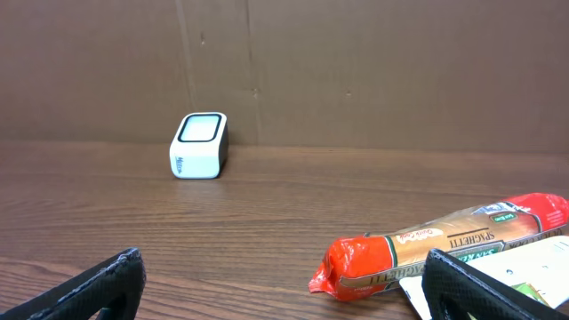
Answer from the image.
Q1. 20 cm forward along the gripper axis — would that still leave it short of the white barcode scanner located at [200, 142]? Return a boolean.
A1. True

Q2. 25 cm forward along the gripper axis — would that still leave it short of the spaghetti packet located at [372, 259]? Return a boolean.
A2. False

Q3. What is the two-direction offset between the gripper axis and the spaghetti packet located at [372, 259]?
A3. 8.1 cm to the right; 12.0 cm down.

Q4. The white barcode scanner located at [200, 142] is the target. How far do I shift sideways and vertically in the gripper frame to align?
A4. 14.8 cm to the left; 11.6 cm down.

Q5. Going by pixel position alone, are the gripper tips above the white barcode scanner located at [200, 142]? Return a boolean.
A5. False.

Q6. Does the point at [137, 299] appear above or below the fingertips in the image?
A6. Below.

